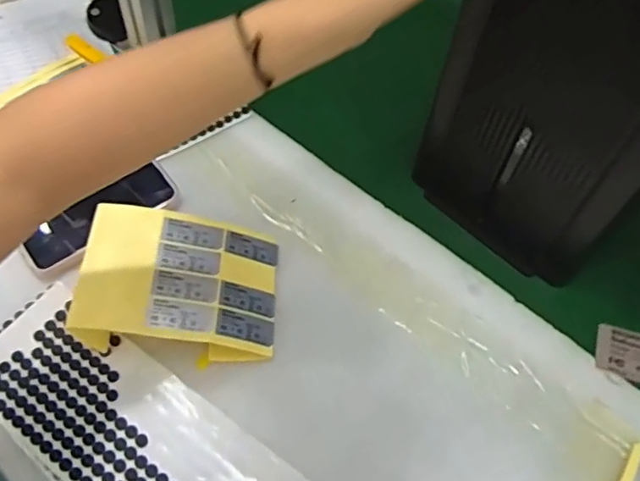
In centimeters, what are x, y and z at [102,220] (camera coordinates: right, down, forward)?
(-18.9, -1.7, 49.6)

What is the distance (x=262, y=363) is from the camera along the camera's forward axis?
1.593ft

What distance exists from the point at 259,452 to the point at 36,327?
219mm

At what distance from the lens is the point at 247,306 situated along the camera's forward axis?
1.617 feet

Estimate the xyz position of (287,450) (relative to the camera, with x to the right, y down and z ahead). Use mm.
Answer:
(-26, 166, 451)

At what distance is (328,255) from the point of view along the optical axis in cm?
54.6

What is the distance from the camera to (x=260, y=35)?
0.331 m

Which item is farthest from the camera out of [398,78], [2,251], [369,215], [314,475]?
[398,78]

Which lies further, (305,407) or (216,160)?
(216,160)

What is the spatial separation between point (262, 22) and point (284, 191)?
25.2cm

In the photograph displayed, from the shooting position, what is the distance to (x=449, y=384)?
481mm

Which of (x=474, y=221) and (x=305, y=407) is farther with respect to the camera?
(x=474, y=221)

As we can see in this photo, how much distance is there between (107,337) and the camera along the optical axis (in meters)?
0.490

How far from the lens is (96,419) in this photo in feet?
1.489

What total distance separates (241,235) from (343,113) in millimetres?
211

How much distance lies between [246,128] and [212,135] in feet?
0.122

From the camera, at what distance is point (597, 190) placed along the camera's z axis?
44.9cm

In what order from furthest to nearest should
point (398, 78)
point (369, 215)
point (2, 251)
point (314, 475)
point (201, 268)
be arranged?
point (398, 78) → point (369, 215) → point (201, 268) → point (314, 475) → point (2, 251)

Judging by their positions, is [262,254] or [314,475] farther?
[262,254]

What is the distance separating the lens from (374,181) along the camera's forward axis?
25.71 inches

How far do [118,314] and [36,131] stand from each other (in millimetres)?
167

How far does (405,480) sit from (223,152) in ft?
1.189

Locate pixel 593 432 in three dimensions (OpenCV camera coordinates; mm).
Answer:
(219, 154, 458)
